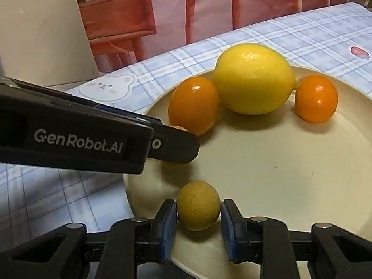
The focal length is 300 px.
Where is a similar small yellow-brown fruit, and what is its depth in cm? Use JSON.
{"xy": [200, 205], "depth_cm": 13.3}
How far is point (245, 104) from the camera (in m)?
0.214
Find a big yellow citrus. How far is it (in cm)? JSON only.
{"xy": [252, 78], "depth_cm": 20.5}
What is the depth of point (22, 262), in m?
0.061
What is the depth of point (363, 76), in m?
0.279
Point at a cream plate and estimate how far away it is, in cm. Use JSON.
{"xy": [318, 189], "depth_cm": 18.3}
